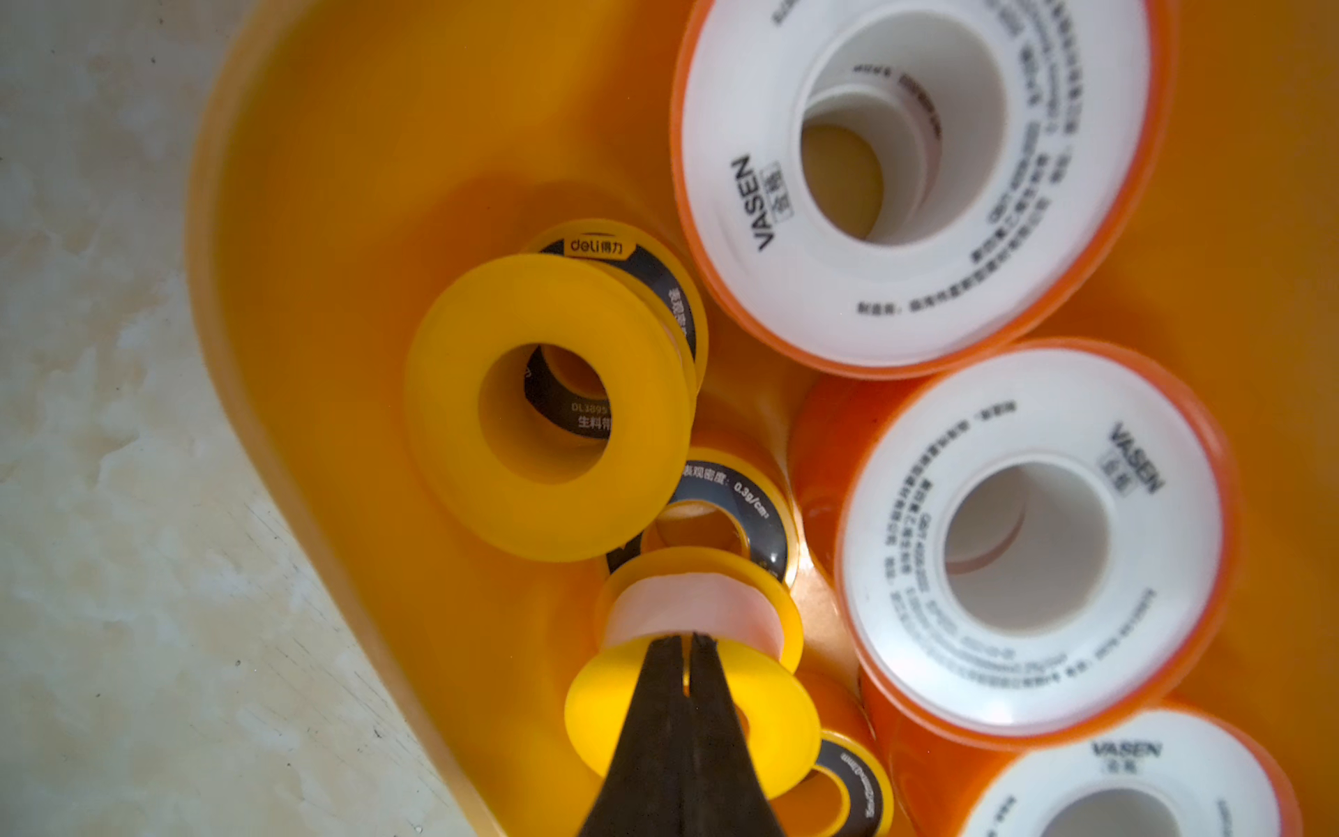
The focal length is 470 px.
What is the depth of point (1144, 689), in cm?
8.4
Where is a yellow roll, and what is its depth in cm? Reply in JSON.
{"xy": [774, 704], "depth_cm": 9.3}
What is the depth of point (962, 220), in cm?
7.3
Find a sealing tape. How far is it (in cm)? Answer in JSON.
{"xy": [1020, 646], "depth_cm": 8.4}
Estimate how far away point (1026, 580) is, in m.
0.092
